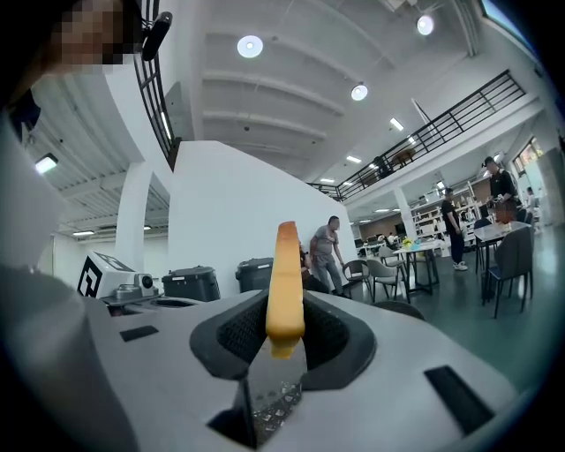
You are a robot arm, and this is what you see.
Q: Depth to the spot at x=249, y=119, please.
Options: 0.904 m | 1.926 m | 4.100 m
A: 4.100 m
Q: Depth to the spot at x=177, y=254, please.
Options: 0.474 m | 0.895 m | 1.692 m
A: 1.692 m
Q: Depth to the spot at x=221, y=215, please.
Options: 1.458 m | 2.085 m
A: 2.085 m
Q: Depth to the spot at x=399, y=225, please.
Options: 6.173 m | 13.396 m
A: 6.173 m
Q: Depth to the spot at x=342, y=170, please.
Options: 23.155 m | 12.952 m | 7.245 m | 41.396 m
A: 7.245 m
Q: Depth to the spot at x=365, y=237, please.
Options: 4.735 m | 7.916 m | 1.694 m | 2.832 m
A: 7.916 m
